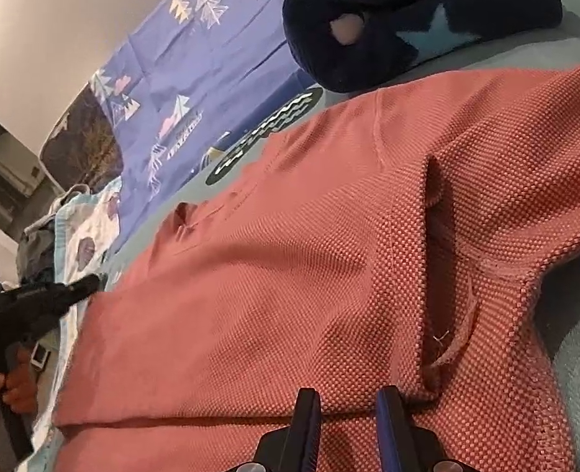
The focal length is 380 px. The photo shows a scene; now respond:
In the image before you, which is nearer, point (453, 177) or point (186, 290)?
point (453, 177)

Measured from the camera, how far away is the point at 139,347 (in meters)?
0.24

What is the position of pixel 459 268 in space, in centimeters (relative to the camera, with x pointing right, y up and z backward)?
(5.2, -0.9, -11.0)

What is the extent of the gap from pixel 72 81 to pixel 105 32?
266mm

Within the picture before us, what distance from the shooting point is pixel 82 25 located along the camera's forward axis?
1130 mm

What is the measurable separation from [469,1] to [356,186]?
0.545 feet

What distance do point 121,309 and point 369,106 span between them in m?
0.26

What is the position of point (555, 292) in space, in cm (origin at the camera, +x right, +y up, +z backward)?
(7.1, -1.3, -8.5)

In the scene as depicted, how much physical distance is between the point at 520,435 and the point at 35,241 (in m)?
1.45

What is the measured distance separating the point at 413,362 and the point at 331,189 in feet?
0.36

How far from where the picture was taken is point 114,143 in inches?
47.81

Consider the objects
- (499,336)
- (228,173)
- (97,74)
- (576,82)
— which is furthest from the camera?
(97,74)

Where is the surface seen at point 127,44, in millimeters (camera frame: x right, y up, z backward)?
(-564, 662, -1102)

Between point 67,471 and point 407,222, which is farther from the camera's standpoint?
point 67,471

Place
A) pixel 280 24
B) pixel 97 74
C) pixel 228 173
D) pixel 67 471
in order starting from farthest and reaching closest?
pixel 97 74, pixel 280 24, pixel 228 173, pixel 67 471

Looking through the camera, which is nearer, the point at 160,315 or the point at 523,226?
the point at 523,226

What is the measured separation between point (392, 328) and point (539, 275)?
0.05 meters

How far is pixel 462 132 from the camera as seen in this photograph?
14.2 cm

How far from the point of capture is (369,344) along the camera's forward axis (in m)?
0.11

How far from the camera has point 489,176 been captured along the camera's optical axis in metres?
0.11

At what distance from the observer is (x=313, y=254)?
15.6 cm

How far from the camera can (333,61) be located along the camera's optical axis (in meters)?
0.25

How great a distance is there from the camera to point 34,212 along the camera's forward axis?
10.527ft
